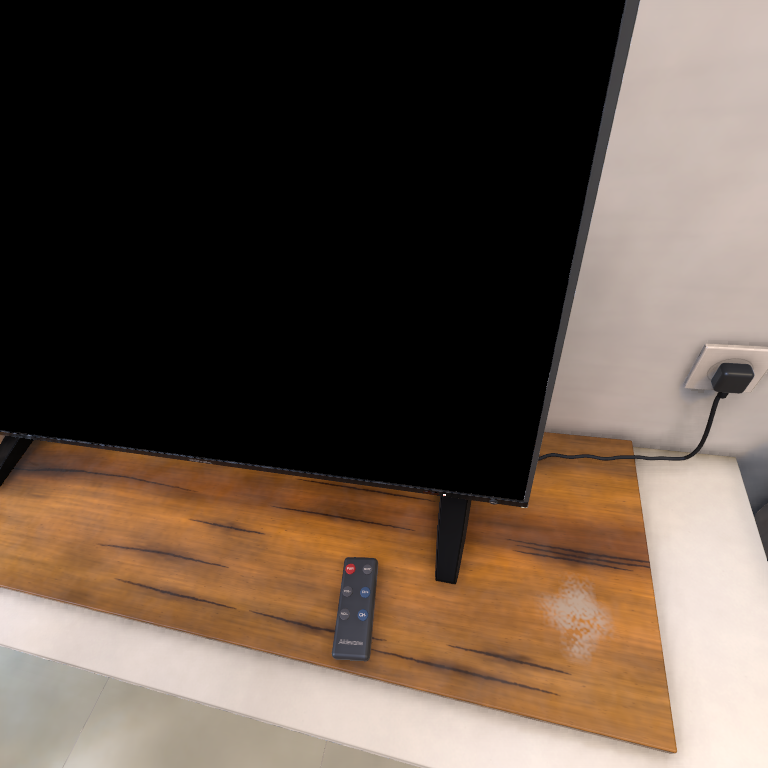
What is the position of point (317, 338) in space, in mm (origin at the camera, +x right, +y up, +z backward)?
(-72, 49, -490)

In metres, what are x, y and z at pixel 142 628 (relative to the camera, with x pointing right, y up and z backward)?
(-0.372, -0.377, -0.698)

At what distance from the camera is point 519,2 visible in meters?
0.246

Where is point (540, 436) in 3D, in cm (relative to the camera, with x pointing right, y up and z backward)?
(18.5, -6.2, -53.4)

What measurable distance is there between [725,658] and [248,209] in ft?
2.507

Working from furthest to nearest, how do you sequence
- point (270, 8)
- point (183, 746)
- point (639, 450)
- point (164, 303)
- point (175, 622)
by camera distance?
point (183, 746) → point (639, 450) → point (175, 622) → point (164, 303) → point (270, 8)

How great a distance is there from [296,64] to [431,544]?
0.625 meters

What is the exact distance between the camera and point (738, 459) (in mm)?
751

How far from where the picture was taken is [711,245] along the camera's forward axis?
494 mm

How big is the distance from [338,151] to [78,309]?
406mm

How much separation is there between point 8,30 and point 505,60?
0.342m

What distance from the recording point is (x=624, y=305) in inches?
22.63

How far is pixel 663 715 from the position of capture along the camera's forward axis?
53.2 cm

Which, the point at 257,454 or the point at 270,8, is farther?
the point at 257,454

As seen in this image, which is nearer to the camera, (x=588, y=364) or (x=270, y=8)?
(x=270, y=8)

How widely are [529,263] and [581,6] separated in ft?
0.532

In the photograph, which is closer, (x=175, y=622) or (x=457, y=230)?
(x=457, y=230)

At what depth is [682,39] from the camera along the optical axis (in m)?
0.372

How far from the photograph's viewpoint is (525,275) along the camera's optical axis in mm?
374

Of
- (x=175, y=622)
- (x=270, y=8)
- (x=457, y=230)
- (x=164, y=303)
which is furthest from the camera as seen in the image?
(x=175, y=622)

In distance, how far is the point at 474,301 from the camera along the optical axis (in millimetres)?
406

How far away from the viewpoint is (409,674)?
1.947 ft

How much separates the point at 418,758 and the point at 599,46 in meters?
0.716
